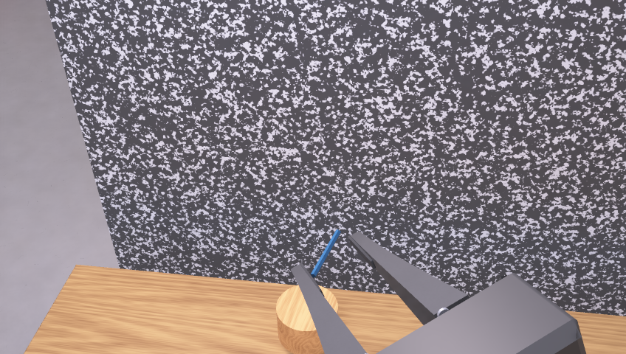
Give the depth of pixel (320, 338) relative to the camera. [cm]
28

Is pixel (328, 323) nearer to the point the photo was taken from than pixel (441, 151)?
Yes.

Tell me the depth offset from pixel (294, 289) to pixel (214, 173). [cm]
10

distance camera pixel (292, 331)
[cm]
59

How far is pixel (294, 289) to pixel (292, 331)? [cm]
5

